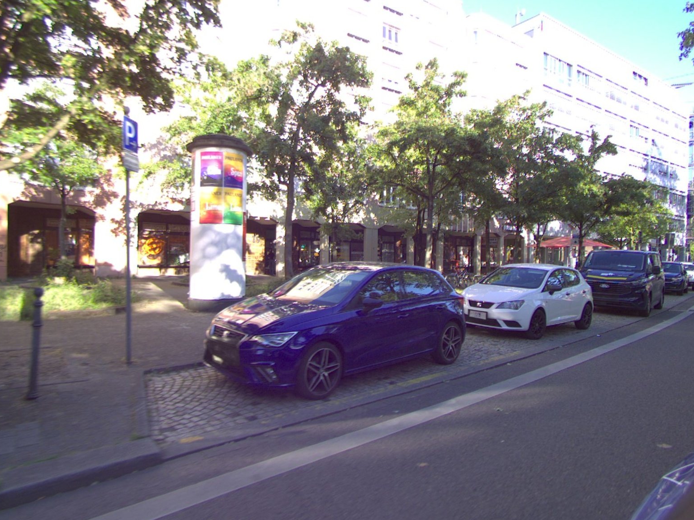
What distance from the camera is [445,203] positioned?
24464 mm

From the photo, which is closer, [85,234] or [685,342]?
[685,342]

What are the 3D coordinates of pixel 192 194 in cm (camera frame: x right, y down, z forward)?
(-385, -157, 1079)

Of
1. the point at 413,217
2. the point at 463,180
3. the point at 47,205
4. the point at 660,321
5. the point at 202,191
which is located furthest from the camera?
the point at 413,217

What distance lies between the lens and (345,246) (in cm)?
3223

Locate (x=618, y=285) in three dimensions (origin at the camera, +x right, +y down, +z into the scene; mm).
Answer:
(7765, 703, 13331)

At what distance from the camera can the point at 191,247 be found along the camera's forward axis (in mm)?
10781

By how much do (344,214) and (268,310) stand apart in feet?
61.4

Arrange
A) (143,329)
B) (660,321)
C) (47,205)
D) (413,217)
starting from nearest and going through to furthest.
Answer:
(143,329) < (660,321) < (47,205) < (413,217)

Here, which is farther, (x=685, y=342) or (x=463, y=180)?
(x=463, y=180)

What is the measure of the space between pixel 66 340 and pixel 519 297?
806cm

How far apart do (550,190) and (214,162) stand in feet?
53.1

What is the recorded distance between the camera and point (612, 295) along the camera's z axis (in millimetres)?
13348

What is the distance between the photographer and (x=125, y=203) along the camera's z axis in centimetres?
2097

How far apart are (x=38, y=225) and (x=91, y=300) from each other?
14476mm

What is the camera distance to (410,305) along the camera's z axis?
19.4 ft

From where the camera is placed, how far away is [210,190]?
10.5 m

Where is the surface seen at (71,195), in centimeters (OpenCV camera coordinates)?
(-1261, -286, 1958)

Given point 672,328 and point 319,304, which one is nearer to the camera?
point 319,304

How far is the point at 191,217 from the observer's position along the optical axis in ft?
35.5

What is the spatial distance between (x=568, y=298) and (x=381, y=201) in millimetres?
22086

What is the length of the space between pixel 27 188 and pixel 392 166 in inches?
612

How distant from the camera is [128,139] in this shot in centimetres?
559
